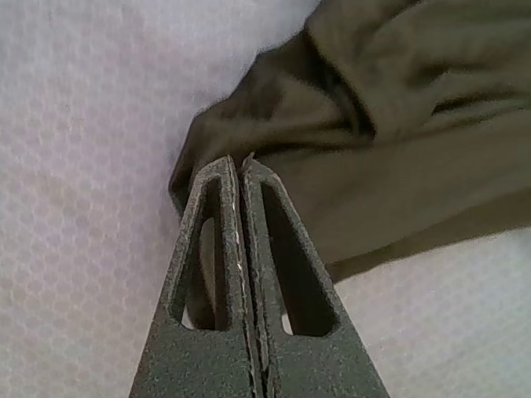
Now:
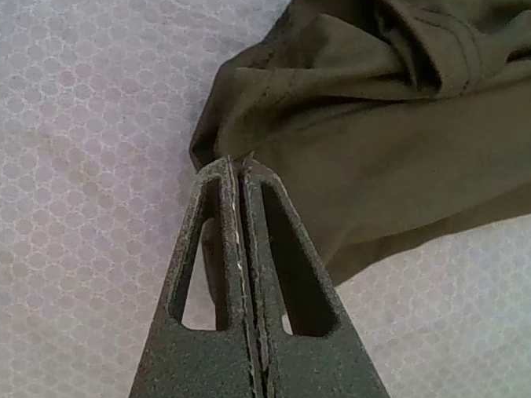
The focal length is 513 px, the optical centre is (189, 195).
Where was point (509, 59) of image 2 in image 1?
[434, 111]
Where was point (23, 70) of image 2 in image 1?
[24, 119]
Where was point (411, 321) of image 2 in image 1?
[367, 337]
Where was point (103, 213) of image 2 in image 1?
[93, 244]
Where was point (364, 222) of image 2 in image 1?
[318, 248]
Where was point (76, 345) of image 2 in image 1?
[68, 363]
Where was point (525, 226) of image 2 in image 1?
[463, 252]
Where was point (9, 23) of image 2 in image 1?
[13, 79]
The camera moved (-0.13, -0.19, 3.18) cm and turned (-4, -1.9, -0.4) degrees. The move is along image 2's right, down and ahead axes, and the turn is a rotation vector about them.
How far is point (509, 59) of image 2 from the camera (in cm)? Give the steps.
Match in image 1: (434, 111)
Lens distortion: small
Corrected for the turn = (434, 111) rotated by (4, 1.9, 0.4) degrees = (460, 74)
Shift in x = 460 - 509 = -49 px
Pixels from centre = 460 - 189 = 271 px
Depth = (focal length × move right - pixels from centre × move ahead) / shift = (513 × (-0.13) - 271 × 3.18) / (-49) = (-66.69 - 861.78) / (-49) = -928.47 / (-49) = 18.9 cm
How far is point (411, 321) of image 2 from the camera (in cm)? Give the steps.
Match in image 1: (367, 337)
Lens distortion: small
Corrected for the turn = (367, 337) rotated by (4, 1.9, 0.4) degrees = (382, 302)
Shift in x = 382 - 411 = -29 px
Pixels from centre = 382 - 189 = 193 px
Depth = (focal length × move right - pixels from centre × move ahead) / shift = (513 × (-0.13) - 193 × 3.18) / (-29) = (-66.69 - 613.74) / (-29) = -680.43 / (-29) = 23.5 cm
